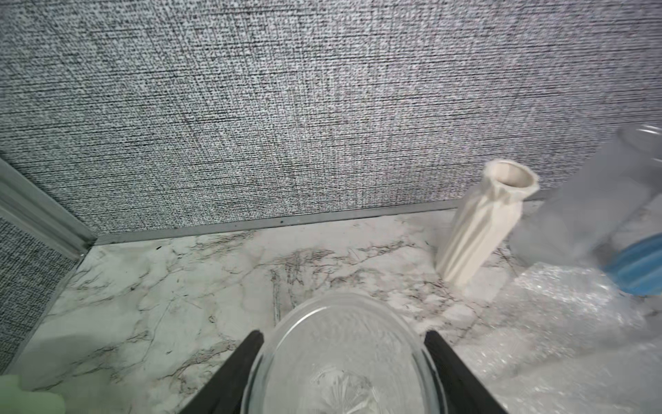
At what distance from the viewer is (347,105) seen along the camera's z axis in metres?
0.340

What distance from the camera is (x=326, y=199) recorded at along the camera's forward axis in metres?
0.456

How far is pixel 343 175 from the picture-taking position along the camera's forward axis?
1.394 ft

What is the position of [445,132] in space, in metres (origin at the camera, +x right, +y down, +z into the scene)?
(0.181, -0.124, 0.391)

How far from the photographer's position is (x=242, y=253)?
1.282ft

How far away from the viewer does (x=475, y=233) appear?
0.899 ft

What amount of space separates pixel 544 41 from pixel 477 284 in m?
0.327

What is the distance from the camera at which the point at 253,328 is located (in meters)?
0.318

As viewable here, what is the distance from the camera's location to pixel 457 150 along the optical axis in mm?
419

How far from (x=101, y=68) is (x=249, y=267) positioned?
0.297 m

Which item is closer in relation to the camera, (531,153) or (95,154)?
(95,154)

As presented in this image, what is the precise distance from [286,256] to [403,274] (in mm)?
190

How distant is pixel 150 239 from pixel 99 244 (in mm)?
91

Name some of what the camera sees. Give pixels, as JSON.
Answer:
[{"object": "vase", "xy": [344, 358]}]

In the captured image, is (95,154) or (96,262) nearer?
(95,154)

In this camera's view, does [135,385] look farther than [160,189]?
No

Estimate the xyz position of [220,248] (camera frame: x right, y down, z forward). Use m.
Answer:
(-0.203, 0.060, 0.398)

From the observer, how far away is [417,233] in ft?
1.346
